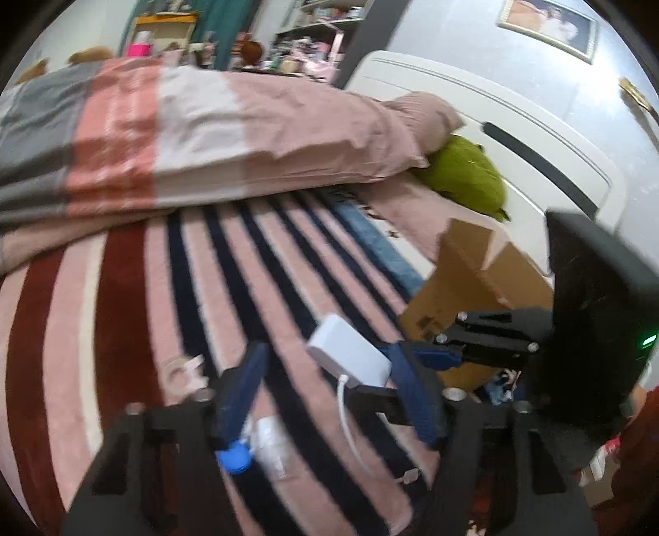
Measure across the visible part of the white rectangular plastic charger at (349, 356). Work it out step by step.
Physical span ≈ 2.9 cm
Edge pixels: (333, 375), (365, 339)
Span in pixels = √((365 − 333)² + (375 − 339)²) = 48 px
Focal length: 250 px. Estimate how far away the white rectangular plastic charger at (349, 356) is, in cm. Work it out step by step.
Depth = focal length × physical span ÷ span in pixels = 250 × 2.9 ÷ 48 = 15.1 cm
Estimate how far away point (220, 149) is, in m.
0.346
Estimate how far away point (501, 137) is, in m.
0.642
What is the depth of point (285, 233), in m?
0.432
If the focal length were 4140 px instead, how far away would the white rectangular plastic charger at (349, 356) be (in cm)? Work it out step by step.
Depth = focal length × physical span ÷ span in pixels = 4140 × 2.9 ÷ 48 = 250.1 cm
